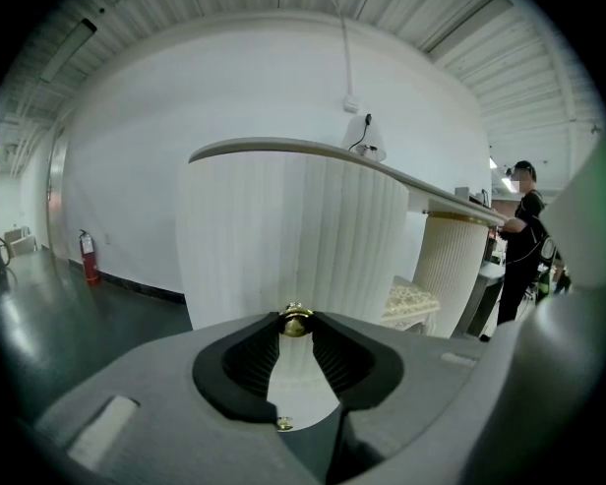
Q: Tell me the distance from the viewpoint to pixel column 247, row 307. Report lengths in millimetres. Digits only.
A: 108
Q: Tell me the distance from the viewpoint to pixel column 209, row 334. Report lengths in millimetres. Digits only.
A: 65
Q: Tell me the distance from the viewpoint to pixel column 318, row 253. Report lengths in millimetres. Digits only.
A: 110
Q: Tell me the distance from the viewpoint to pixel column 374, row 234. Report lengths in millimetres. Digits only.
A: 120
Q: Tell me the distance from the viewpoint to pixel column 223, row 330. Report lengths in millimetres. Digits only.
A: 73
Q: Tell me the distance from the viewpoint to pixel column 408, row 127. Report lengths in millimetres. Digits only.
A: 748
